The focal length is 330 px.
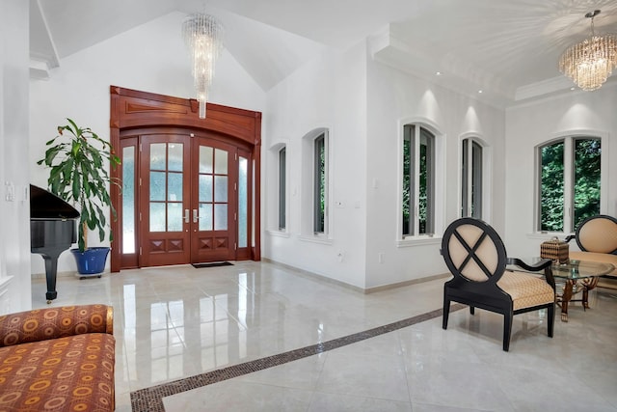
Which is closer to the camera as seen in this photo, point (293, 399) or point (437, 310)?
point (293, 399)

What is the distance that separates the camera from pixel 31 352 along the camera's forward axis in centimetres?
134

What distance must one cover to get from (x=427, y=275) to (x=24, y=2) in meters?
5.40

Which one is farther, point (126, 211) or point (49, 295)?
point (126, 211)

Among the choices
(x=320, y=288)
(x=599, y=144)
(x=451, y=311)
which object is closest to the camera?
(x=451, y=311)

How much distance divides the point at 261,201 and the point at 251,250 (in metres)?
1.03

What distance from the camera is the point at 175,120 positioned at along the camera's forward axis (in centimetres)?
581

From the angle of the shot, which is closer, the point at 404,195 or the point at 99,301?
the point at 99,301

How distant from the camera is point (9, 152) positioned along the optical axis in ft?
7.27

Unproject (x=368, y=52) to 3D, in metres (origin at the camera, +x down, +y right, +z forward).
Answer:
(-1.99, 0.78, 4.26)

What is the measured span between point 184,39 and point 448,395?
5.11 metres

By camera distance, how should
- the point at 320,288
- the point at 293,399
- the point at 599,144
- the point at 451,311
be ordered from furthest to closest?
the point at 599,144 → the point at 320,288 → the point at 451,311 → the point at 293,399

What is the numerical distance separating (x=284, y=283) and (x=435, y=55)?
3836 mm

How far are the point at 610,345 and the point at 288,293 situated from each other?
10.1 ft

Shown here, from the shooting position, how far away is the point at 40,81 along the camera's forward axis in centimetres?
484

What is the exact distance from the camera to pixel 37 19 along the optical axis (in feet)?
11.8

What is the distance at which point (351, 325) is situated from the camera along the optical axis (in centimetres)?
306

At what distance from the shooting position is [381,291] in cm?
436

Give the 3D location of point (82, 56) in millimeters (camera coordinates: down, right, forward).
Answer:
(-2323, -3515, 5105)

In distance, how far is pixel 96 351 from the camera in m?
1.39

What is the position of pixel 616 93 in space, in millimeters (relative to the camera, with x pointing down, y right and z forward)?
(-1772, 4840, 5160)

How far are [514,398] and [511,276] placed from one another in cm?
121

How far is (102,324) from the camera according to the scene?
1.68 metres
